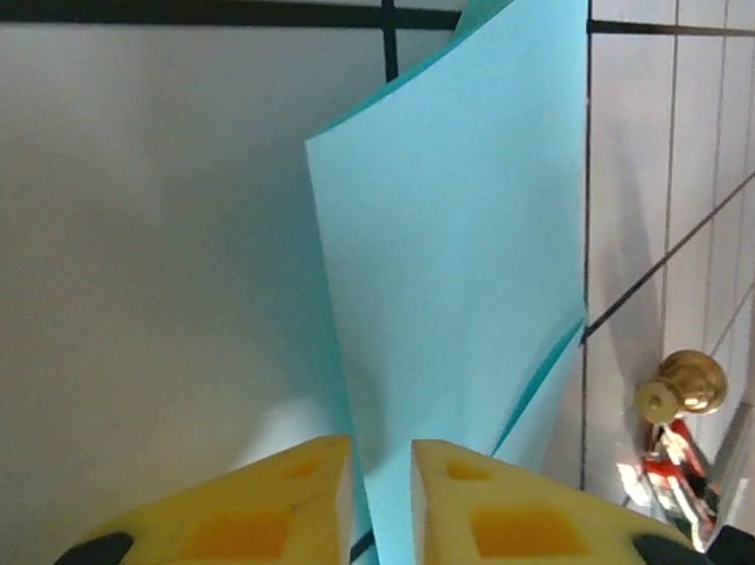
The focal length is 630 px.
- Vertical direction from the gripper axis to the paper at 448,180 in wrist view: Up
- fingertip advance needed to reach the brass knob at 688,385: 0.15 m
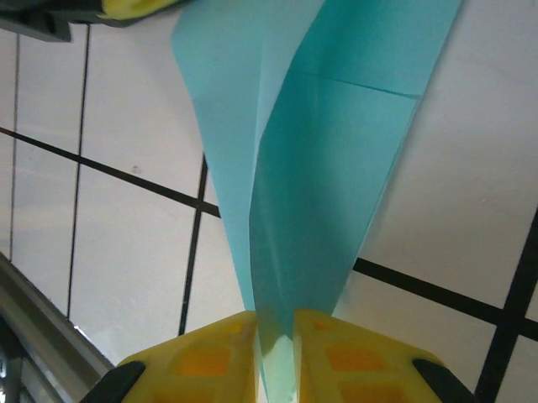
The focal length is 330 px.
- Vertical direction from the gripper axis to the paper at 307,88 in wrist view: Up
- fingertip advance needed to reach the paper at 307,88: 0.03 m
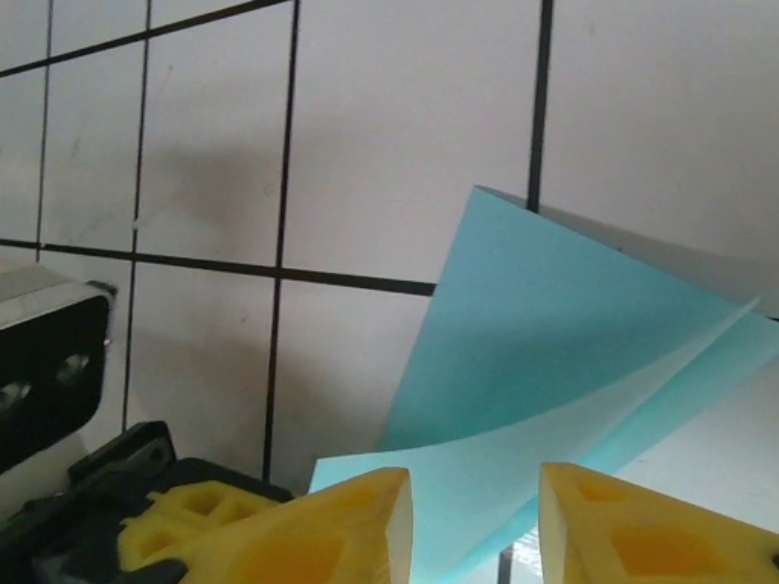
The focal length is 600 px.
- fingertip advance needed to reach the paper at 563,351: 0.06 m
